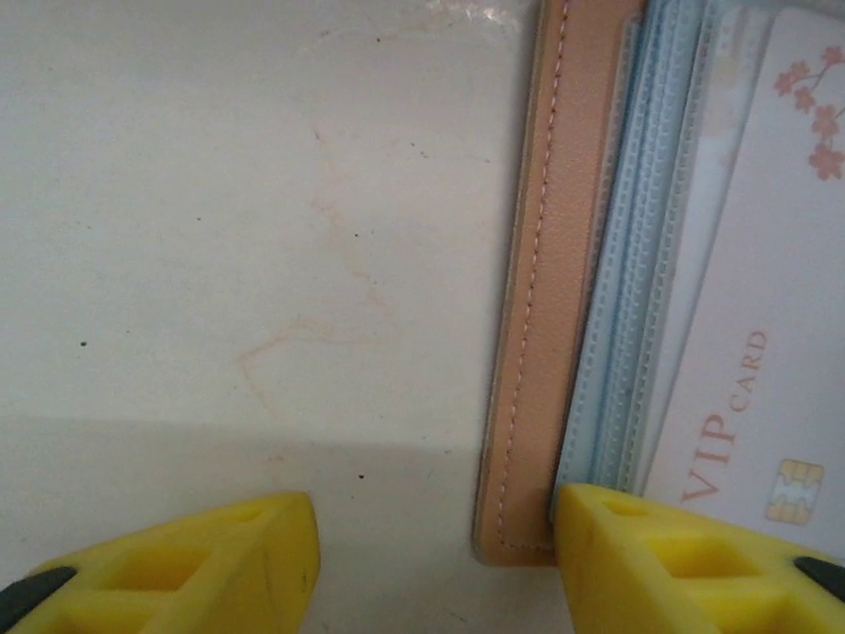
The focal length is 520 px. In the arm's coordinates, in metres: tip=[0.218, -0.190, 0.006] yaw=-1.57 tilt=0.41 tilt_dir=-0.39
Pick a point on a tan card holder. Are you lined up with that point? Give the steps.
Tan card holder: at (585, 38)
Where the gripper would land: (431, 509)
Offset right in the picture ≈ 0.025 m
Offset up in the picture ≈ 0.080 m
Picture right, in the arm's axes = (cos(yaw), sin(yaw)) = (cos(-1.57), sin(-1.57)) = (0.001, -1.000)
Picture up, in the arm's axes = (-sin(yaw), cos(yaw)) = (1.000, 0.001)
Move = offset right × picture right + offset up × picture up = 0.025 × (0.001, -1.000) + 0.080 × (1.000, 0.001) = (0.080, -0.025) m
Goal = tip + move = (0.218, -0.190) + (0.080, -0.025) = (0.298, -0.215) m
Distance to move = √(0.080² + (-0.025)²) = 0.084 m
Lined up (within 0.02 m)? 0.084 ≥ 0.02, so no
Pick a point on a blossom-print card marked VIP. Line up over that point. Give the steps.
Blossom-print card marked VIP: at (753, 439)
Where the gripper would land: (431, 509)
Offset right in the picture ≈ 0.055 m
Offset up in the picture ≈ 0.012 m
Picture right, in the arm's axes = (cos(yaw), sin(yaw)) = (cos(-1.57), sin(-1.57)) = (0.001, -1.000)
Picture up, in the arm's axes = (-sin(yaw), cos(yaw)) = (1.000, 0.001)
Move = offset right × picture right + offset up × picture up = 0.055 × (0.001, -1.000) + 0.012 × (1.000, 0.001) = (0.012, -0.055) m
Goal = tip + move = (0.218, -0.190) + (0.012, -0.055) = (0.230, -0.245) m
Distance to move = √(0.012² + (-0.055)²) = 0.056 m
Lined up before moving (within 0.02 m)? 0.056 ≥ 0.02, so no
